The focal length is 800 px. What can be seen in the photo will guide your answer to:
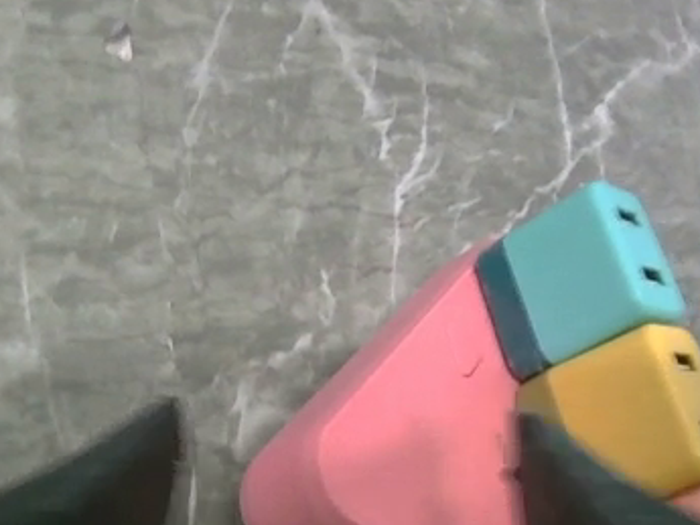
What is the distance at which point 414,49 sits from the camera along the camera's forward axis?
1.104ft

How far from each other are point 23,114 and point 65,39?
0.034 m

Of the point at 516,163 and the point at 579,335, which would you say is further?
the point at 516,163

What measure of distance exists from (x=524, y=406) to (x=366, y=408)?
0.054m

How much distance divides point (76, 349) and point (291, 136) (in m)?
0.110

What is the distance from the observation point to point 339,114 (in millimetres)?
294

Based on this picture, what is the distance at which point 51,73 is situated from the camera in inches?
9.48

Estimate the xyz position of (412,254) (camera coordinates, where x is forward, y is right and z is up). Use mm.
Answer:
(278, 22, 2)

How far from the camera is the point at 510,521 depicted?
0.189m

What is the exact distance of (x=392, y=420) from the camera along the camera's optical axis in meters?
0.182

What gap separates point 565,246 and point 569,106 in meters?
0.185

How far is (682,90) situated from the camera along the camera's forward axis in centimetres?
44.5

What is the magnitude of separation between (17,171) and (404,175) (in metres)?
0.134

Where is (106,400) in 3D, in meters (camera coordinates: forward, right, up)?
(0.199, -0.061, -0.035)

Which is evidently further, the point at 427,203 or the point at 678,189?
the point at 678,189

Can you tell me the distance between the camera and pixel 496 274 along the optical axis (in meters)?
0.225

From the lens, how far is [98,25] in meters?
0.259

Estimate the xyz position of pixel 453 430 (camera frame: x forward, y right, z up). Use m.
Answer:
(0.192, 0.026, -0.042)

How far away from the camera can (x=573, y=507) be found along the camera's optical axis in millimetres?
97

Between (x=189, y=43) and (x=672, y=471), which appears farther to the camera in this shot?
(x=189, y=43)

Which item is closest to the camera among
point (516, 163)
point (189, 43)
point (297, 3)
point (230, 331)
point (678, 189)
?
point (230, 331)

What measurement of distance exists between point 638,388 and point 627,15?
32.8cm

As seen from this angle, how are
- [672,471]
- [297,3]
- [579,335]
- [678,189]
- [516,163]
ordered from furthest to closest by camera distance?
[678,189] > [516,163] > [297,3] > [579,335] > [672,471]
